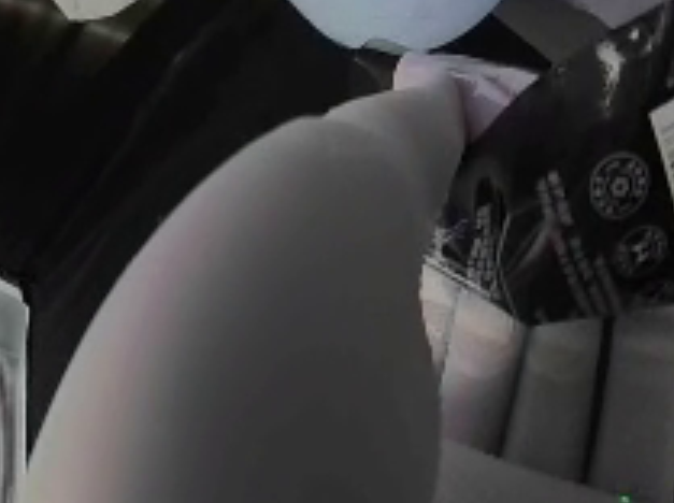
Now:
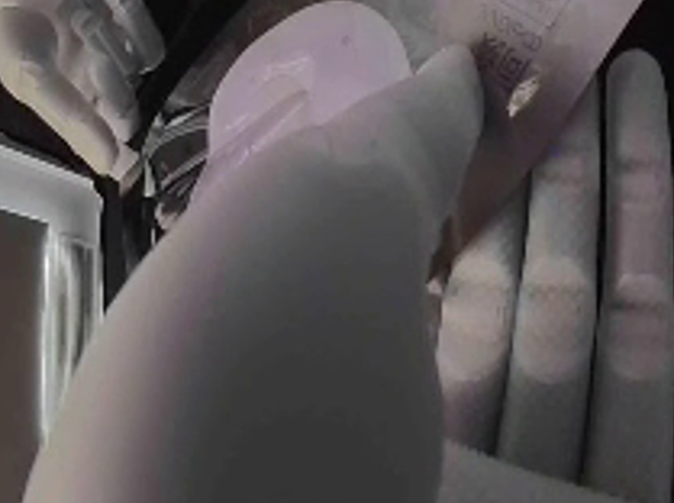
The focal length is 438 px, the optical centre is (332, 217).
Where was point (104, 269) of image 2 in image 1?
[29, 382]
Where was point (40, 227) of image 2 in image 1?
out of view
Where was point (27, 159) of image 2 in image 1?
out of view
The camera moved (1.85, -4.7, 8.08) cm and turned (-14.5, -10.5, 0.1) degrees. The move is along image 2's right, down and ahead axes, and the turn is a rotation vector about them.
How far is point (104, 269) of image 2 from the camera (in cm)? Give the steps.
In image 1: (29, 382)
Lens distortion: too large to triangulate
Depth by eye ≈ 153.6 cm
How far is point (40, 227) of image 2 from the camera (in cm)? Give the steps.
In image 1: out of view, so can't triangulate
Depth by eye ≈ 140.5 cm
